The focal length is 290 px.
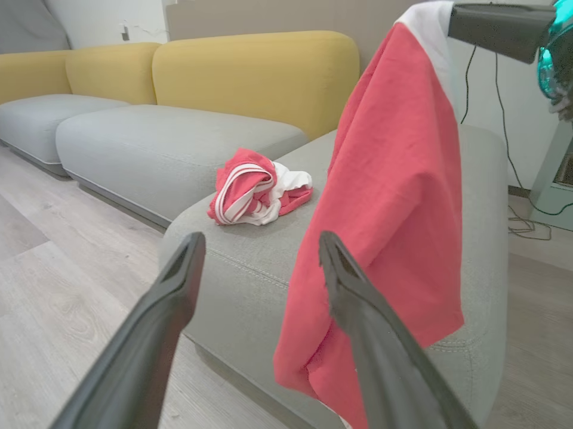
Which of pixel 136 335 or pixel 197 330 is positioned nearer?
pixel 136 335

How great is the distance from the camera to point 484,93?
1213 mm

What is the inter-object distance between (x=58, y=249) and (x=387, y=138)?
1.233 metres

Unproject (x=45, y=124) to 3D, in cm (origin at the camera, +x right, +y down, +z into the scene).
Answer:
(-124.8, -46.4, 138.9)

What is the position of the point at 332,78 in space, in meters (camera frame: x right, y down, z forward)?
(0.179, -0.531, 1.126)

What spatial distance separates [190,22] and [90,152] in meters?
1.099

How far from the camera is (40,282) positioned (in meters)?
0.862

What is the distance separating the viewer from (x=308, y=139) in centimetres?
118.6

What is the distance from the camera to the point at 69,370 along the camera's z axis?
628 millimetres

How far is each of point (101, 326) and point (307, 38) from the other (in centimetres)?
121.6

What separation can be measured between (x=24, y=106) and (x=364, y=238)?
233.3 cm

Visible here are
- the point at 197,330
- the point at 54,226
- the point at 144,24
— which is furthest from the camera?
the point at 144,24

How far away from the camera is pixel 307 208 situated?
526mm

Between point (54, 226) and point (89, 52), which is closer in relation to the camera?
point (54, 226)

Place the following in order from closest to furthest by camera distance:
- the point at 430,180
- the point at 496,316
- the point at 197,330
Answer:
the point at 430,180
the point at 496,316
the point at 197,330

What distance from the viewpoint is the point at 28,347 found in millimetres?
672

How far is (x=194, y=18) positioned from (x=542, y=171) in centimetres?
194.8

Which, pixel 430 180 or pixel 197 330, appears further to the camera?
pixel 197 330

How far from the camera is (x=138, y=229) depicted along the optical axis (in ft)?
3.705

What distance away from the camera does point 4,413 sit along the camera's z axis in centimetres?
53.9

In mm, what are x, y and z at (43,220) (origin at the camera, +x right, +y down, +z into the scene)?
(-1053, 28, 1183)

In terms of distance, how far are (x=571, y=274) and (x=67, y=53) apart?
3.365 m

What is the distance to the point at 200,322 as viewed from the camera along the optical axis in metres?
0.532
